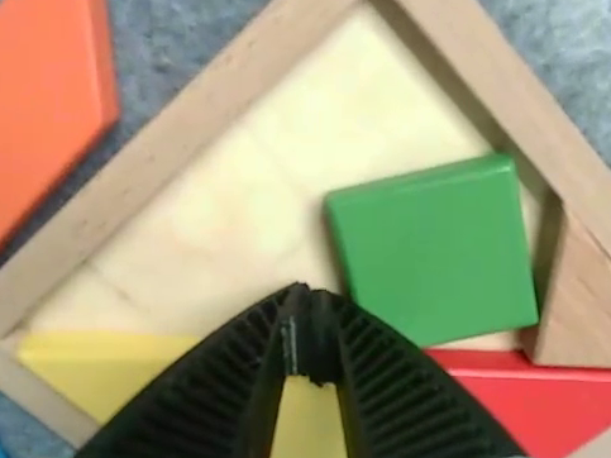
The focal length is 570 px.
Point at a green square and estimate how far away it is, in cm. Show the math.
Location: (430, 241)
Endpoints: (347, 275), (525, 237)
Apparent size = √((525 − 347)² + (275 − 237)²) = 182 px
Actual size ≈ 3.4 cm
Distance from the camera = focal length × actual size ÷ apparent size = 570 × 3.4 ÷ 182 = 10.6 cm
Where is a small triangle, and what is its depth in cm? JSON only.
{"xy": [596, 323], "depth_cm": 11.2}
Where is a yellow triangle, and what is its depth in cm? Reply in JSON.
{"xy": [99, 370], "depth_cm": 11.5}
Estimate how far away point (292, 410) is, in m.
0.121
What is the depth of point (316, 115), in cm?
10.6
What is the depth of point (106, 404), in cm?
11.8
